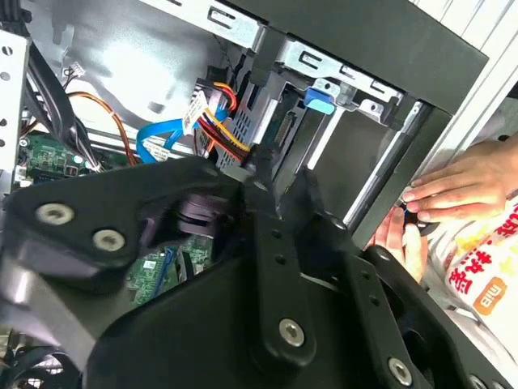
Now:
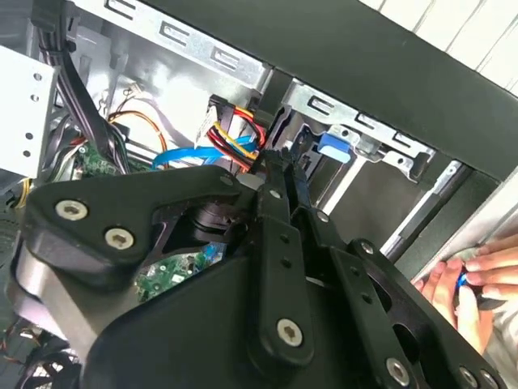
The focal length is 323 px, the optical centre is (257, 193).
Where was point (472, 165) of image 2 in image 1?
[432, 103]
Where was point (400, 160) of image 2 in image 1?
[372, 107]
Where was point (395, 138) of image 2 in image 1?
[372, 85]
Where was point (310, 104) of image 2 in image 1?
[301, 59]
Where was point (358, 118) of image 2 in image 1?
[342, 70]
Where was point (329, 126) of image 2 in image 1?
[315, 80]
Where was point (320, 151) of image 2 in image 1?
[308, 105]
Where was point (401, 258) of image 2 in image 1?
[379, 194]
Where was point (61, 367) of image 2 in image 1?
[39, 382]
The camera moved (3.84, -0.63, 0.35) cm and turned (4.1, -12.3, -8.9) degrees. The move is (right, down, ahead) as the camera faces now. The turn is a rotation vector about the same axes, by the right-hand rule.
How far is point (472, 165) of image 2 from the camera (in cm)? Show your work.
Match in image 1: (432, 103)
Lens distortion: small
With the camera's turn undone = (432, 103) rotated by (-4.1, 12.3, 8.9) degrees = (544, 153)
Shift in x = 544 − 472 = 72 px
Pixels from centre = 544 − 257 = 287 px
Depth = (focal length × move right − pixels from centre × move ahead) / shift = (323 × 3.84 − 287 × 0.35) / 72 = (1240.32 − 100.45) / 72 = 1139.87 / 72 = 15.8 cm
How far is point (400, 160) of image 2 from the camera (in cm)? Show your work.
Match in image 1: (372, 107)
Lens distortion: small
With the camera's turn undone = (372, 107) rotated by (-4.1, 12.3, 8.9) degrees = (467, 149)
Shift in x = 467 − 400 = 67 px
Pixels from centre = 467 − 257 = 210 px
Depth = (focal length × move right − pixels from centre × move ahead) / shift = (323 × 3.84 − 210 × 0.35) / 67 = (1240.32 − 73.5) / 67 = 1166.82 / 67 = 17.4 cm
